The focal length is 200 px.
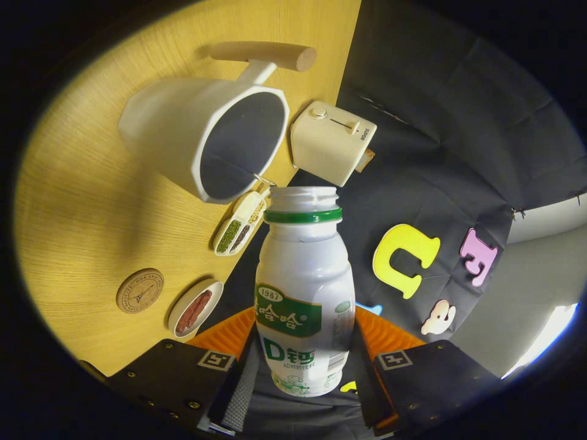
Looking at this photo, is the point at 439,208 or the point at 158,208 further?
the point at 439,208

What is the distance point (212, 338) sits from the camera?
3.43 inches

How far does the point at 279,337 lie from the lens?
3.49 inches

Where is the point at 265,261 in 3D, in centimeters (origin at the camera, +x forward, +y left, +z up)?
(9.4, 1.4, -2.3)

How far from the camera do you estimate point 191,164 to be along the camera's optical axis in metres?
0.089

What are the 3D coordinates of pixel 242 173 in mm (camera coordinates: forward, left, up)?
(146, 39, 41)

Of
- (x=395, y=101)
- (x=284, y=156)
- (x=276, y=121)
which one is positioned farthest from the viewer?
(x=395, y=101)

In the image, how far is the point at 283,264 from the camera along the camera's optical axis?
0.288 feet

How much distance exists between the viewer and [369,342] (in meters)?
0.081

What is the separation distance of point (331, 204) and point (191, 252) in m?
0.338

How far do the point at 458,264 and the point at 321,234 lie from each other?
1113 millimetres

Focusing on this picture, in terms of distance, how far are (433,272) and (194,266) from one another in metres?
0.970

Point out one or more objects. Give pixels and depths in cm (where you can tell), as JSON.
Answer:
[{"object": "bottle", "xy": [303, 293], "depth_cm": 8.3}, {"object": "coaster", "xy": [140, 291]}, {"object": "cup", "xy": [205, 137], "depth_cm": 8.1}]

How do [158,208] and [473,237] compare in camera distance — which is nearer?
[158,208]

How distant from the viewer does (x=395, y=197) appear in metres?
0.791

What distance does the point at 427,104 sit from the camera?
24.46 inches

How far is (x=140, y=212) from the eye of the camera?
173mm

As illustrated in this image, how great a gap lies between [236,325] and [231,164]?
13.2cm
